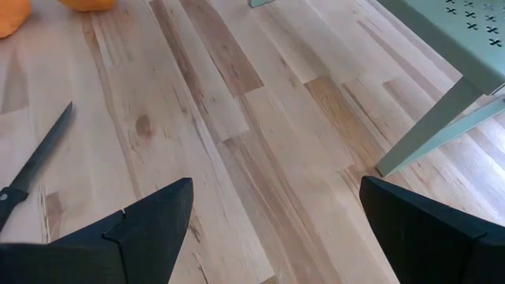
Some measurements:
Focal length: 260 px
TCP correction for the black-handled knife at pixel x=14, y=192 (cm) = 25.1 left / 7.8 down
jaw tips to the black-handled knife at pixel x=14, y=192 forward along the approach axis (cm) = 11.9
